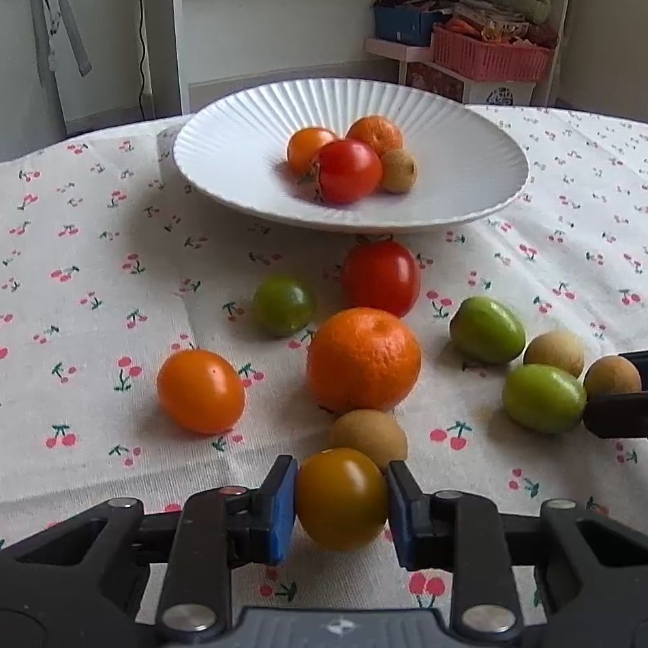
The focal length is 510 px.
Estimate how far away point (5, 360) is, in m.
0.205
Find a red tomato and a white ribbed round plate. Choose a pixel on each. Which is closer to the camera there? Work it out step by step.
Red tomato: pixel (380, 276), depth ≈ 21.9 cm
White ribbed round plate: pixel (232, 147), depth ≈ 29.2 cm
Depths: 21.9 < 29.2
Closer: red tomato
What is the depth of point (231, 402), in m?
0.181
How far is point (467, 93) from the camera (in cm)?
110.9
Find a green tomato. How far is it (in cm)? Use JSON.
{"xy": [546, 399], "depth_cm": 18.5}
